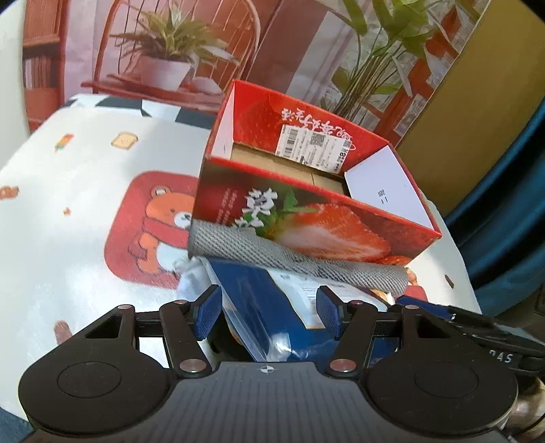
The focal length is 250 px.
Give me the direct distance from the point at pixel 290,44 to the point at pixel 68,204. Report lengths in centimetres. Number only. 59.8
Give me the depth of the point at pixel 68,204. Report lengths in centimetres. Number only. 25.5
For this image, determine the depth of the point at pixel 290,44. Report lengths in centimetres. Number only. 52.1
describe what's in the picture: A black gripper is over a bunched blue cloth next to an open red box, all on a white fabric printed with plants and red shapes.
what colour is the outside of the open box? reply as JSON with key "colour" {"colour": "red"}
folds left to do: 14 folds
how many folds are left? There are 14 folds left.
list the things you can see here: An open box, some folded or bunched cloth, a patterned fabric underneath and a black gripper.
Is pixel 107,63 more than 100cm from where the picture was taken? nope
